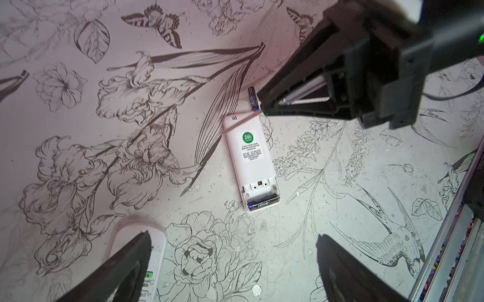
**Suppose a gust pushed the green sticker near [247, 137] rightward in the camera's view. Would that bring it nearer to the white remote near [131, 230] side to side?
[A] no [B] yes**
A

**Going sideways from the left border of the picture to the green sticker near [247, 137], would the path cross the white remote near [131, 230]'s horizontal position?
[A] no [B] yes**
B

